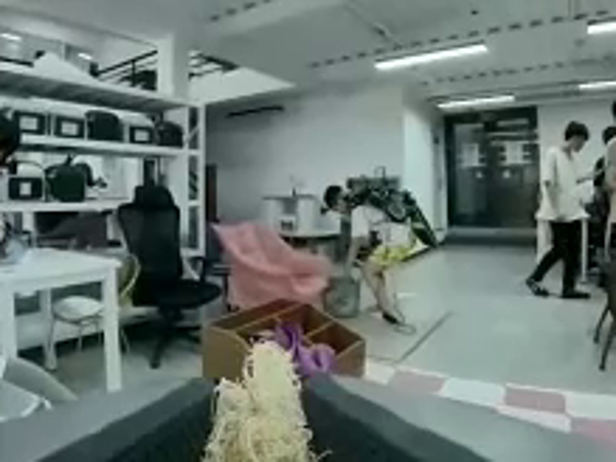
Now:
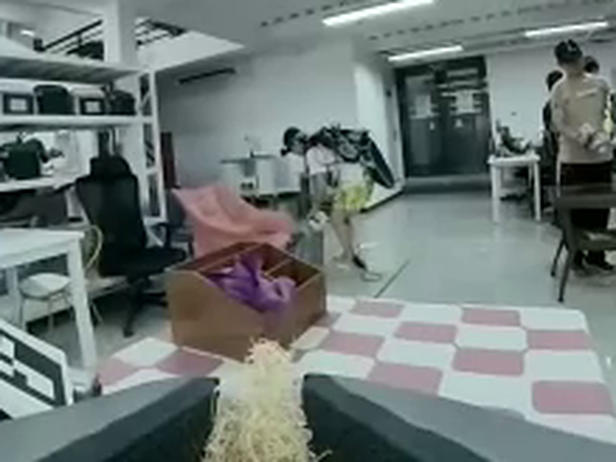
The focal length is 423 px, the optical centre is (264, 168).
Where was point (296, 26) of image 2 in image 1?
[347, 69]
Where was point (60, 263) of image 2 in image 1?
[95, 289]
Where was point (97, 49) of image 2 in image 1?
[150, 78]
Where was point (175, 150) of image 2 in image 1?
[218, 184]
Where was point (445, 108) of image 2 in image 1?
[493, 158]
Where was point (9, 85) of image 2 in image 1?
[62, 108]
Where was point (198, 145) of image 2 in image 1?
[241, 180]
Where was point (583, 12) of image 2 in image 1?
out of view
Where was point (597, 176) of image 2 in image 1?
out of view
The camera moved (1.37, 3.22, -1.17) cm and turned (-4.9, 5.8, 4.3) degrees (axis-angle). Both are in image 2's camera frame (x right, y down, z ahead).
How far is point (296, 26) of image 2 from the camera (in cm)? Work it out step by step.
Match in image 1: (347, 69)
Lens distortion: small
Without the rotation = (347, 69) rotated by (4.9, -5.8, -4.3) degrees = (296, 27)
Disparity in y = 27 − 26 = 1 px, too small to triangulate
Estimated depth ≈ 501.0 cm
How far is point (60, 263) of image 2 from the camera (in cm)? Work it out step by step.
Match in image 1: (95, 289)
Lens distortion: too large to triangulate
Estimated depth ≈ 262.1 cm
